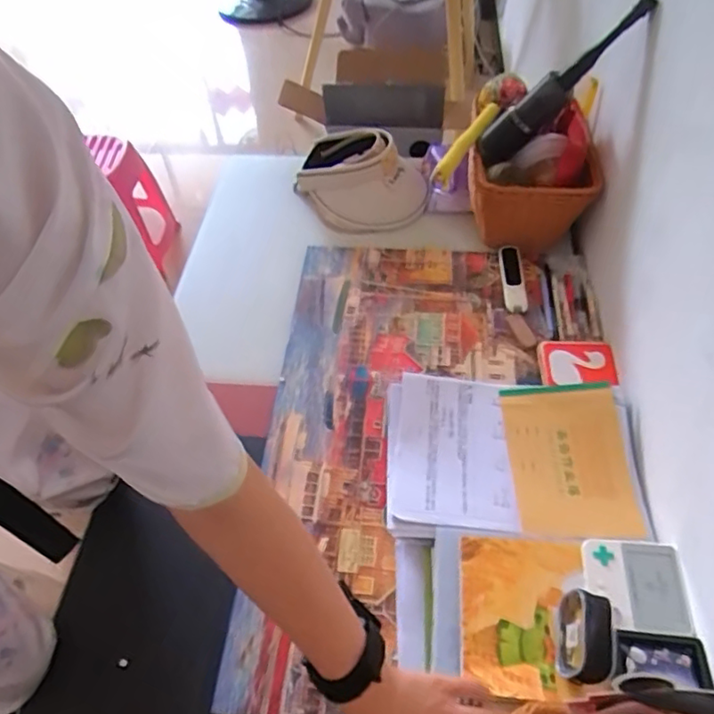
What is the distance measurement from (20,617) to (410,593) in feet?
1.40

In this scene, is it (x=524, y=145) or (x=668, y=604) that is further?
(x=524, y=145)

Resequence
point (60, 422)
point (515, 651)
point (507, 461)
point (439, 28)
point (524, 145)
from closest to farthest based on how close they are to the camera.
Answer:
point (60, 422)
point (515, 651)
point (507, 461)
point (524, 145)
point (439, 28)

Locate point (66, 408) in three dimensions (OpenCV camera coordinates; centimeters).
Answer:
(-14.5, 2.6, 29.9)

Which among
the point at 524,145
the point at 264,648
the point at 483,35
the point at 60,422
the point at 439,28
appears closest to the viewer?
the point at 60,422

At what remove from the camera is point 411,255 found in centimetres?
106.5

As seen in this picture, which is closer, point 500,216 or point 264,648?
point 264,648

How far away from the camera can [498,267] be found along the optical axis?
3.354 ft

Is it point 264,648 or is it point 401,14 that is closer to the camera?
point 264,648

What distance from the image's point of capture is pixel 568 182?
1006 millimetres

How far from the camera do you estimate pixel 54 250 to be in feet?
0.73

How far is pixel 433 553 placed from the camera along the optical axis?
71.0 cm

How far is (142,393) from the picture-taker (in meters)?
0.29

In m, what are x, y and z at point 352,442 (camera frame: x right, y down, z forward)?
(-0.007, 0.120, 0.837)

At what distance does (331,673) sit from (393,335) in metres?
0.60

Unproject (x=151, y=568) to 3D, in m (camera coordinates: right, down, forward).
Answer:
(-0.284, 0.292, 0.826)

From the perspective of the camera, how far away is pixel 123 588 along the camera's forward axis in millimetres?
824

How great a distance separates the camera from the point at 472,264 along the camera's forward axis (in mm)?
1049

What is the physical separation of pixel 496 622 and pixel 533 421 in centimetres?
27.1

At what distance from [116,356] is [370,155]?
0.91m

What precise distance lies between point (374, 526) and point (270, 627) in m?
0.17

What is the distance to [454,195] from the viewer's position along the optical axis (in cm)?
109.4

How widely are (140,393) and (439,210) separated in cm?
90.3
